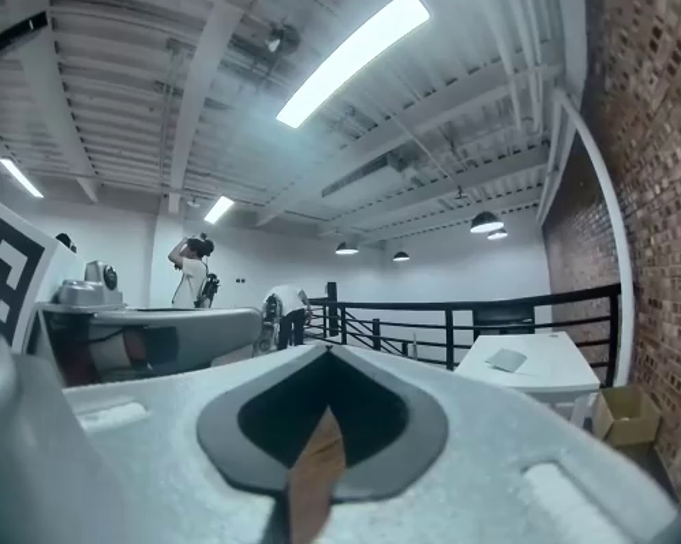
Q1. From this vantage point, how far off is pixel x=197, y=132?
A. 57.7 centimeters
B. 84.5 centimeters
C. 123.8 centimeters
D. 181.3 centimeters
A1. D. 181.3 centimeters

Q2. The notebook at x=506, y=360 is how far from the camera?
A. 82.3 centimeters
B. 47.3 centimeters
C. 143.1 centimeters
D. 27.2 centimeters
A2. A. 82.3 centimeters

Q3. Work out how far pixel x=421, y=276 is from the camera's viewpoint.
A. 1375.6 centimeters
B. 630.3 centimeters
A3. B. 630.3 centimeters

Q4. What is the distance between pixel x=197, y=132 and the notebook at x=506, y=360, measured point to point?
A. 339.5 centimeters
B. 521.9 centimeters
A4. A. 339.5 centimeters

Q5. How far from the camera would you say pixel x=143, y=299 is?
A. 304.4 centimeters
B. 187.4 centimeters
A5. A. 304.4 centimeters

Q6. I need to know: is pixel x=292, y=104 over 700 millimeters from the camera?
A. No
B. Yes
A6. B. Yes

